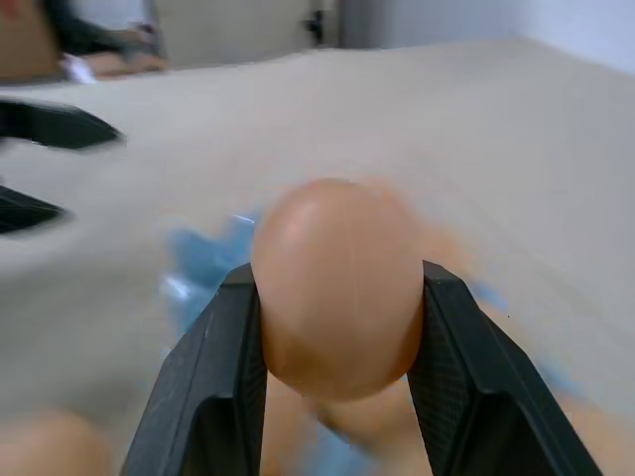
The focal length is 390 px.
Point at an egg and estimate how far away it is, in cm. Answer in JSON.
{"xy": [338, 267], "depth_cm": 6.9}
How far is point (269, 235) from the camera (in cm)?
7.7
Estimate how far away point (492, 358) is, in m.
0.06
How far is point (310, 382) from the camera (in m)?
0.07
